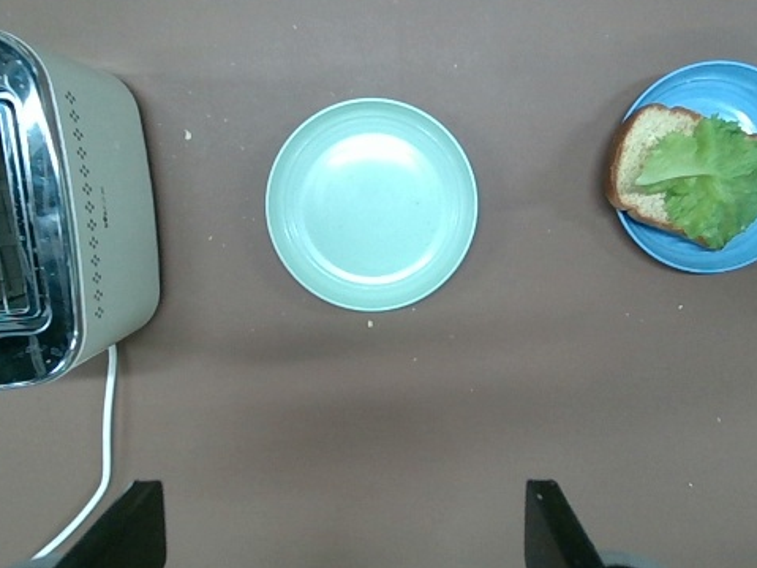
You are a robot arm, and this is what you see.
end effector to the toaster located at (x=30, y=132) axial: 25 cm.
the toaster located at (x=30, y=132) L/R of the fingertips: Left.
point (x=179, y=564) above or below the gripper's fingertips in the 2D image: Below.
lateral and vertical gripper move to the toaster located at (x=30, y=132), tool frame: Left: 23 cm, up: 13 cm.
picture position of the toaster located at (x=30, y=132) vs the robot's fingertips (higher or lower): Higher.
